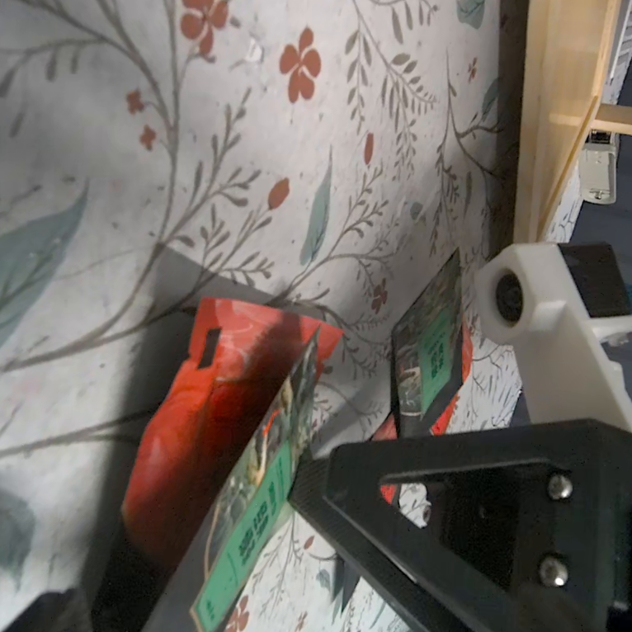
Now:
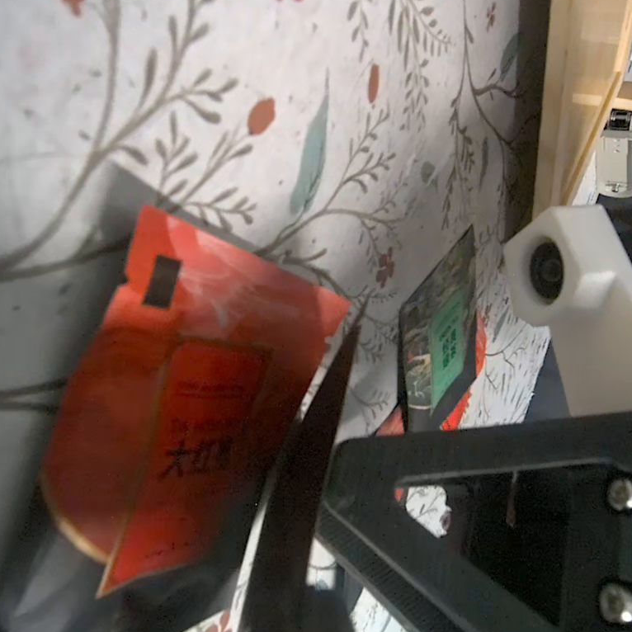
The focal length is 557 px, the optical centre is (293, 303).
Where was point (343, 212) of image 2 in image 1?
[343, 256]
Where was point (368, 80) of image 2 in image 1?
[364, 147]
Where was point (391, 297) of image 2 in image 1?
[384, 320]
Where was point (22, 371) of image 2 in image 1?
[104, 411]
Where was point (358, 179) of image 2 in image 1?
[356, 227]
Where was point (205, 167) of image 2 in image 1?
[236, 241]
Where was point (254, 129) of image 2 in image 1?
[273, 205]
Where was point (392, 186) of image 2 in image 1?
[385, 227]
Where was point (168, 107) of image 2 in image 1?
[210, 201]
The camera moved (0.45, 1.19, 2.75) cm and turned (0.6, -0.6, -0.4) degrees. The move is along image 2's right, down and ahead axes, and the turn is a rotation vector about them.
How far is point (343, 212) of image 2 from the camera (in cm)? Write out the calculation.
Match in image 1: (343, 256)
Lens distortion: small
With the camera's turn undone = (343, 256) rotated by (-0.6, 0.6, 0.4) degrees = (349, 262)
Parallax in y = 262 - 212 = 50 px
Pixels from centre = 262 - 303 = -41 px
Depth = (focal length × move down - pixels from centre × move ahead) / parallax = (557 × 1.19 - (-41) × 2.75) / 50 = (662.83 - (-112.75)) / 50 = 775.58 / 50 = 15.5 cm
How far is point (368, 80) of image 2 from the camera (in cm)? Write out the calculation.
Match in image 1: (364, 147)
Lens distortion: small, but non-square pixels can throw off triangulation
Depth by eye ≈ 15.0 cm
